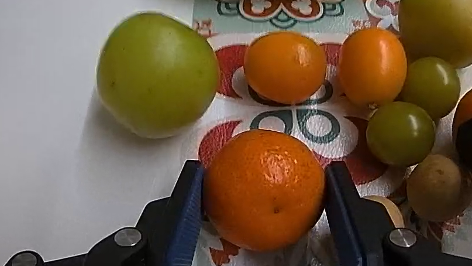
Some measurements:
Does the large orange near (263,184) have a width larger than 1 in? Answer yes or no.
Yes.
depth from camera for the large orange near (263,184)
102 mm.
